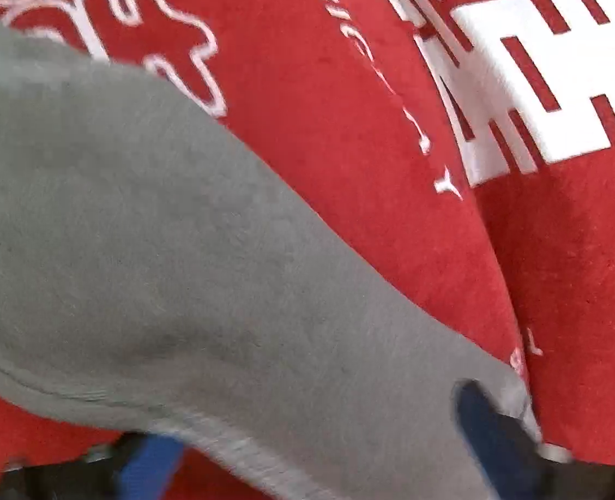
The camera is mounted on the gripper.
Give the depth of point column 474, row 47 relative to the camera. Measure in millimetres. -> Looking through the camera, point column 474, row 47 is about 254 millimetres away.
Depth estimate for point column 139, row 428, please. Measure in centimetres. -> Along the camera's viewing axis, point column 139, row 428 is 7.9 centimetres out.
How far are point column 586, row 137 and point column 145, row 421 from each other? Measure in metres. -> Point column 586, row 137 and point column 145, row 421 are 0.371 metres apart.
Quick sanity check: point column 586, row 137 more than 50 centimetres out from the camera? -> no
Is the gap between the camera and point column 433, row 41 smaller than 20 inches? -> yes
